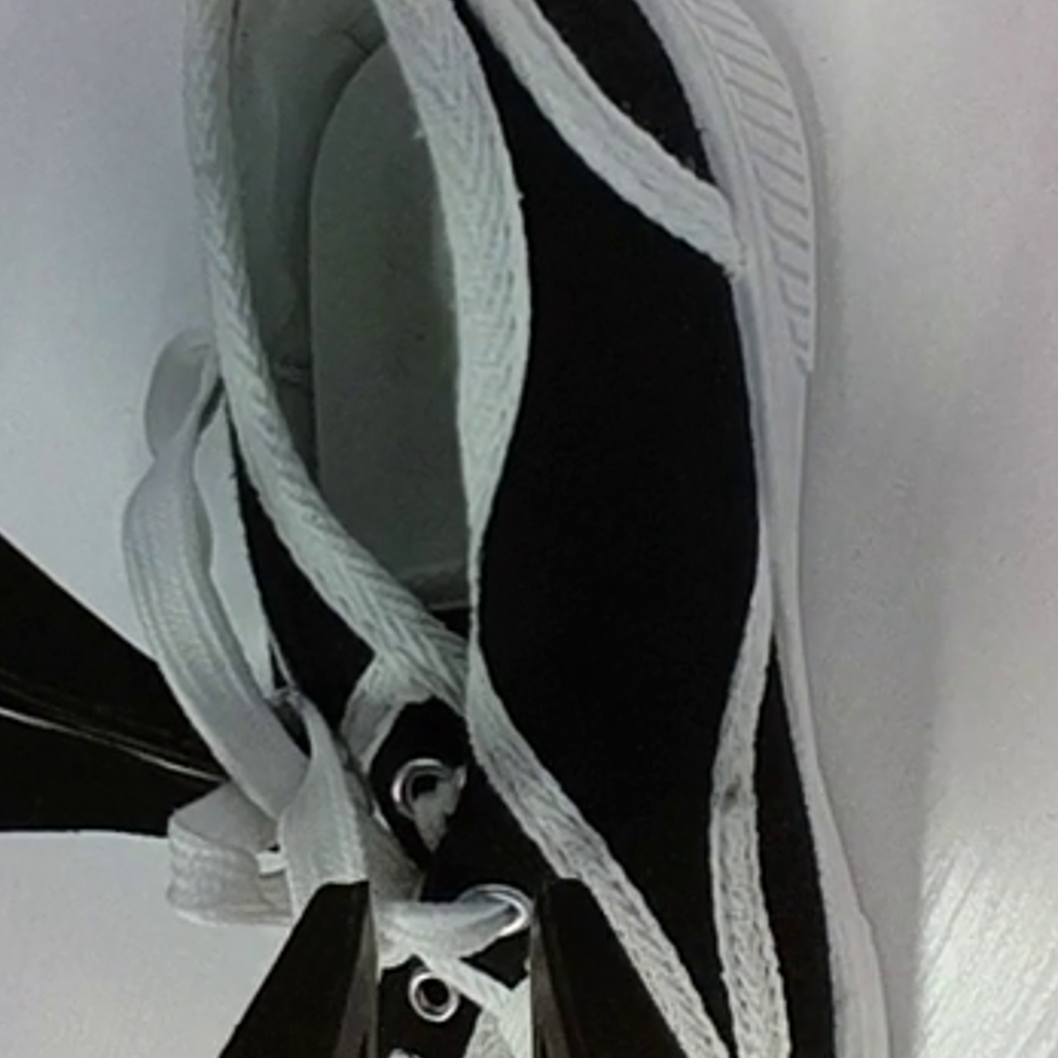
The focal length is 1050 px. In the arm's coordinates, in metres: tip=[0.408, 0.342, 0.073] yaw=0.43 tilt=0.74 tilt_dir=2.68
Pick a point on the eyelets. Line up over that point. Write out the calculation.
Eyelets: pixel (422, 794)
Where the gripper would land: (513, 885)
Error right in the image ≈ -0.014 m
Error up in the image ≈ 0.008 m
Image right, in the arm's axes = (cos(yaw), sin(yaw)) = (cos(0.43), sin(0.43)) = (0.909, 0.417)
Image up, in the arm's axes = (-sin(yaw), cos(yaw)) = (-0.417, 0.909)
Move = error right × image right + error up × image up = -0.014 × (0.909, 0.417) + 0.008 × (-0.417, 0.909) = (-0.016, 0.001) m
Goal = tip + move = (0.408, 0.342) + (-0.016, 0.001) = (0.392, 0.343) m
Distance to move = √((-0.016)² + 0.001²) = 0.016 m
Lined up before the move (within 0.02 m)? 0.016 < 0.02, so yes
